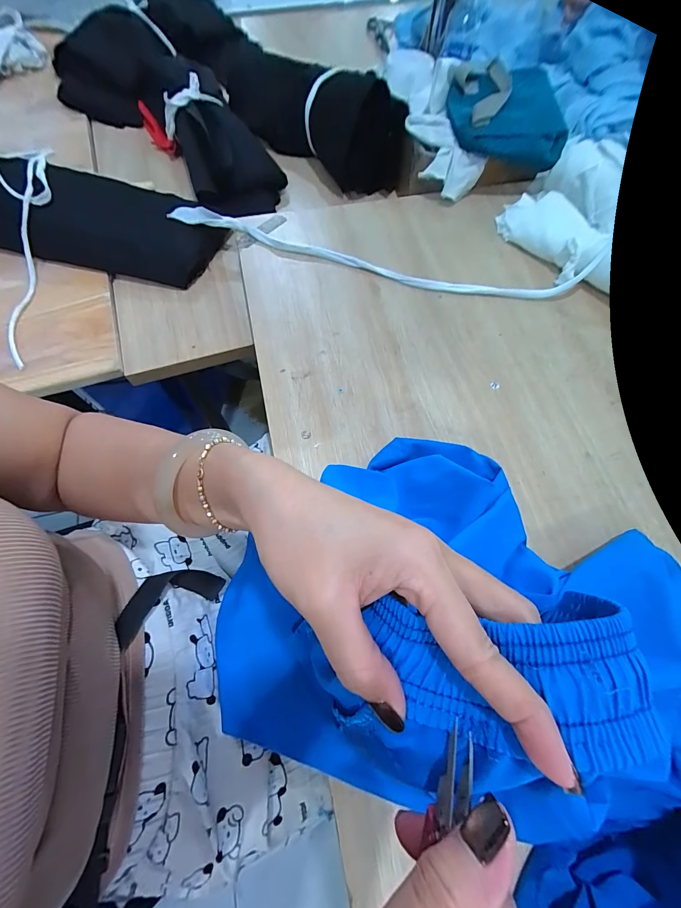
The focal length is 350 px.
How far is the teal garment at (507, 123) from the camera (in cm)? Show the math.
Endpoints: (446, 114), (563, 115)
Real size ≈ 19.9 cm
Size in pixels = √((563 − 446)² + (115 − 114)²) = 117 px
Depth = focal length × real size ÷ size in pixels = 350 × 19.9 ÷ 117 = 59.5 cm
